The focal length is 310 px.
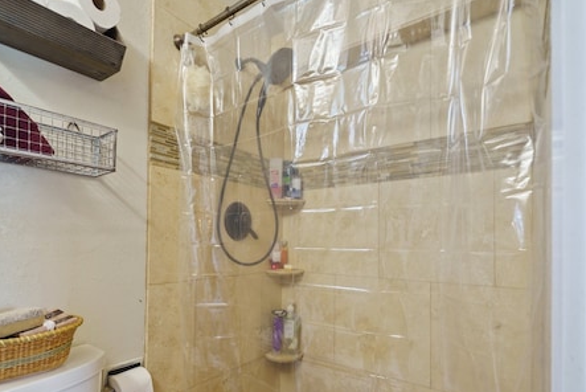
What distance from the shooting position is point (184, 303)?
3.79 feet

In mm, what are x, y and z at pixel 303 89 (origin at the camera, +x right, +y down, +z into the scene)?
(30, -381, 1180)

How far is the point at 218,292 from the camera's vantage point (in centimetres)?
121

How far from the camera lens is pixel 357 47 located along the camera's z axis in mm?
1078

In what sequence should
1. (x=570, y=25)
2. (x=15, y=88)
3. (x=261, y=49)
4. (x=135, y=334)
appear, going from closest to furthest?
(x=570, y=25), (x=15, y=88), (x=135, y=334), (x=261, y=49)

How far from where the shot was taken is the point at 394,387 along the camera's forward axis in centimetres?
112

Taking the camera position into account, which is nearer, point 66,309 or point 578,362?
point 578,362

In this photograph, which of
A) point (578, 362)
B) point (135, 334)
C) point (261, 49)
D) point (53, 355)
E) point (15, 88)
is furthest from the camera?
point (261, 49)

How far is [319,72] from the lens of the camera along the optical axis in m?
1.13

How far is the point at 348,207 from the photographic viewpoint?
1240 mm

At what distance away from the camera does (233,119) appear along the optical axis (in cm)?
129

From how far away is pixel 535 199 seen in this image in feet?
2.49

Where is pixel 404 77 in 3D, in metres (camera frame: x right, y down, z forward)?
(0.34, -0.36, 1.04)

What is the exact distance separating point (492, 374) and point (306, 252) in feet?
2.41

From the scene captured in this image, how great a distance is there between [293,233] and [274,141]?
0.40m

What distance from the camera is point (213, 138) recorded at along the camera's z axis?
127cm

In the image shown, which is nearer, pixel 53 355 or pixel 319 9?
pixel 53 355

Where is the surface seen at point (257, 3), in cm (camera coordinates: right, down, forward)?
(-15, -72, 124)

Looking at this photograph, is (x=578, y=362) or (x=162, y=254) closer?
(x=578, y=362)

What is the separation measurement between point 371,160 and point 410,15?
45 centimetres

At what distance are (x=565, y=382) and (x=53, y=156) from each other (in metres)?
1.06

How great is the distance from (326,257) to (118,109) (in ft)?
3.16

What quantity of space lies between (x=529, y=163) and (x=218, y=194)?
0.98 metres
